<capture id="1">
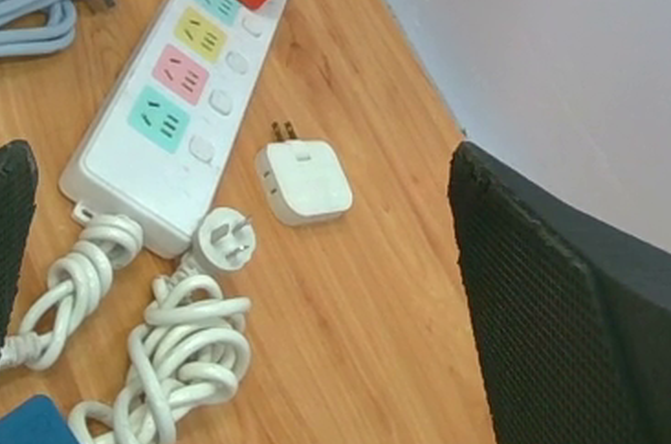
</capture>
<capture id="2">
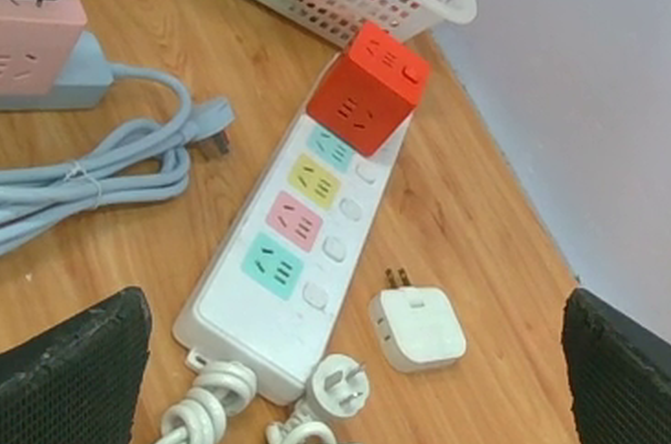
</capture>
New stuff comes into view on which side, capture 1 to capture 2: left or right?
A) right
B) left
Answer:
B
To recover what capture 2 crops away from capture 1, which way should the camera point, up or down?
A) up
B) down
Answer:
B
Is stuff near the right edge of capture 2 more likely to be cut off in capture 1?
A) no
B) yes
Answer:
A
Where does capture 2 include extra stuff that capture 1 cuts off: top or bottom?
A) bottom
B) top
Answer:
B
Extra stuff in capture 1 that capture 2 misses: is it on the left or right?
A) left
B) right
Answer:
B
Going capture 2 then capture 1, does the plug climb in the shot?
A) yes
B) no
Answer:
A
